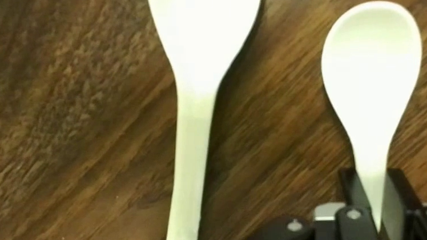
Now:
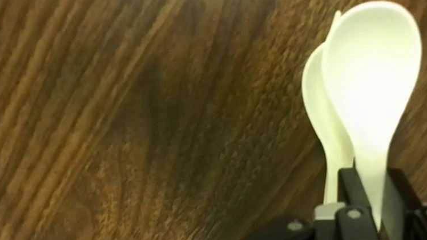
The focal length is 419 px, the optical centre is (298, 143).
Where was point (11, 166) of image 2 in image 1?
out of view
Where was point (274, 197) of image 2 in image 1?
[121, 141]
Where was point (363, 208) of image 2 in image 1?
on the gripper
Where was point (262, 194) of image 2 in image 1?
[105, 133]
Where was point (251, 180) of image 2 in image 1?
[91, 113]
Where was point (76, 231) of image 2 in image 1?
out of view
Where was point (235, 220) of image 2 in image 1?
[67, 164]
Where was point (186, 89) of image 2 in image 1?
out of view
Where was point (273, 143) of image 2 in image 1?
[124, 66]
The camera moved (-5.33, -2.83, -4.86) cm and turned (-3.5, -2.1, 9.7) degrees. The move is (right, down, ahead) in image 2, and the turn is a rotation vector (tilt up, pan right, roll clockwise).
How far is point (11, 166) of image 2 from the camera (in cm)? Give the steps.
In image 1: out of view, so can't triangulate
Depth by eye ≈ 20.7 cm
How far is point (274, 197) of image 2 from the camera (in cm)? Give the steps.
In image 1: (121, 141)
Lens distortion: small
Without the rotation = (121, 141) rotated by (3.5, 2.1, -9.7) degrees = (139, 144)
Parallax in x = 139 − 274 = -135 px
Pixels from centre = 139 − 298 = -159 px
Depth = (focal length × move right − pixels from centre × move ahead) / parallax = (419 × (-5.33) − (-159) × (-4.86)) / (-135) = (-2233.27 − 772.74) / (-135) = -3006.01 / (-135) = 22.3 cm
